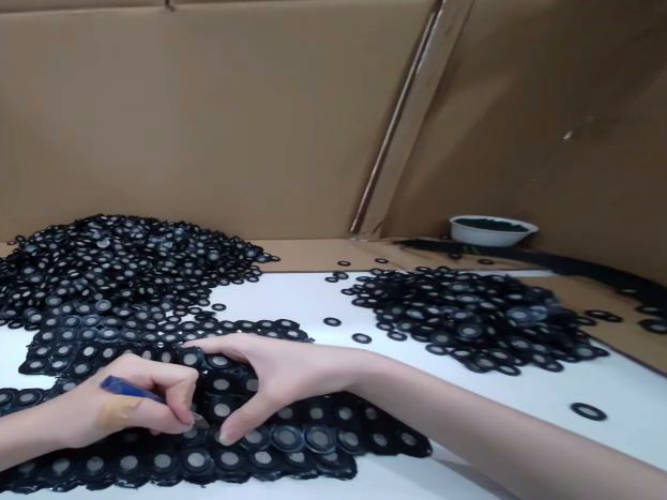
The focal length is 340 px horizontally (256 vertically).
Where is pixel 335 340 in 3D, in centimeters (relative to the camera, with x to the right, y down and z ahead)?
(0.5, 12.9, 39.0)

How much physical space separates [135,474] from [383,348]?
0.950 feet

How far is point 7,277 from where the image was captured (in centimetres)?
32.8

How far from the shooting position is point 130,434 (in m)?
0.187

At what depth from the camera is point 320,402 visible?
25.1 cm

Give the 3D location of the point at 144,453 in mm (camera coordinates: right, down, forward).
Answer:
(-112, 181, 177)

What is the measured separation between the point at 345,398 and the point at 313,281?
0.288 metres

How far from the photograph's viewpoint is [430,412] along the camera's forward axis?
231 millimetres

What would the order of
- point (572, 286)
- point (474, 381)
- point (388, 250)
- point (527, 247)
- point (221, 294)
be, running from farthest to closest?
1. point (527, 247)
2. point (388, 250)
3. point (572, 286)
4. point (221, 294)
5. point (474, 381)

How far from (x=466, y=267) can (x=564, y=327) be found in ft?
0.697

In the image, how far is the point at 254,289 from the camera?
0.475 m

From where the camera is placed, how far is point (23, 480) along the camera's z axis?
0.130 m

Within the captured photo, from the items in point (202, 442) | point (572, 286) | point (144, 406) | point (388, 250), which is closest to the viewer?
point (144, 406)

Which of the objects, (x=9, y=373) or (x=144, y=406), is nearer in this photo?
(x=144, y=406)

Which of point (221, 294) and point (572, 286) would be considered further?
point (572, 286)

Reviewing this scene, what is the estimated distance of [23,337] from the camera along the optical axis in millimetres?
255

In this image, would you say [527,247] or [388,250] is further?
[527,247]

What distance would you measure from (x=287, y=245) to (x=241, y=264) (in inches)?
6.12

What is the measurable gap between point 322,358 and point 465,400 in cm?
7.7

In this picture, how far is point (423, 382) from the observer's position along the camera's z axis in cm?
23.2

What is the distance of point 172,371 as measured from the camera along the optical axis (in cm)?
18.4

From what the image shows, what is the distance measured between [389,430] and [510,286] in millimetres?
280

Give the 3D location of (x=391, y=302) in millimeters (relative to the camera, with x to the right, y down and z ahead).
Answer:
(65, 86, 478)
